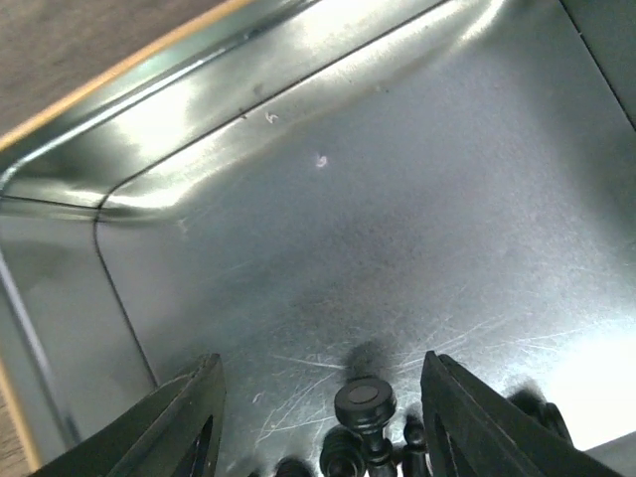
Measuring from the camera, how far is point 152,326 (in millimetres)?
145

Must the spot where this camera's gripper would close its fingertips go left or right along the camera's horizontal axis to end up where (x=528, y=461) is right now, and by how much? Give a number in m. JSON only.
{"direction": "right", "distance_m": 0.027}

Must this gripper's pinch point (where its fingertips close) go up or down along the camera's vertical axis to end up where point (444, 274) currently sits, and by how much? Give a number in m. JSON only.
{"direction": "up", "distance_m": 0.022}

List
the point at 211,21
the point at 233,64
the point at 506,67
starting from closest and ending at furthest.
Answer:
the point at 211,21, the point at 233,64, the point at 506,67

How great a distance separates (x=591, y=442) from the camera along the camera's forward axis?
0.121 metres

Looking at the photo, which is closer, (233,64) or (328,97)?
(233,64)

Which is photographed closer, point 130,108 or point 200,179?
point 130,108

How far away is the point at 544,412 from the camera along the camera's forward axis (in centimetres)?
11.9

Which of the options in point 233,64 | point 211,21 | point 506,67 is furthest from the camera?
point 506,67

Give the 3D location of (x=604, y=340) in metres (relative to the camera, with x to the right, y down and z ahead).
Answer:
(0.091, 0.032, 0.121)

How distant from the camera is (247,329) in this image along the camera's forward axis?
139 mm

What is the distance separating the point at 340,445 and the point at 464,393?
7.3cm

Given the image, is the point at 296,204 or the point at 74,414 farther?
the point at 296,204

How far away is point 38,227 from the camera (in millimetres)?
117

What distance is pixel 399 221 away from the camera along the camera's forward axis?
13.2cm

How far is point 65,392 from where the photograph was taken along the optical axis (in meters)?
0.102

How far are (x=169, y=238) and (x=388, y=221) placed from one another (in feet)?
0.266

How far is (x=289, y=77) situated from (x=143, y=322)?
0.341 feet

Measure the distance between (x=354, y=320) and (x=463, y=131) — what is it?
74 mm

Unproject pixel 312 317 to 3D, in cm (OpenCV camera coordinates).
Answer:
(-0.1, 2.8, 13.5)

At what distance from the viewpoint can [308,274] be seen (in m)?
0.136

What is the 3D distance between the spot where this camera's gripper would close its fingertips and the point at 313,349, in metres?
0.040

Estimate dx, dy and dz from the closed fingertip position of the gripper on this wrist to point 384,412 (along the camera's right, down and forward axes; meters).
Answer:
(0.018, 0.017, 0.017)

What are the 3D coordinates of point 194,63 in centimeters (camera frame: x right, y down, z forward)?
(-3.1, -4.5, 9.9)

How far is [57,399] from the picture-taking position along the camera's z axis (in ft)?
0.322

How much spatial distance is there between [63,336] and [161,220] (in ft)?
0.170

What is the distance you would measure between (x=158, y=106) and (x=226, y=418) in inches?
4.24
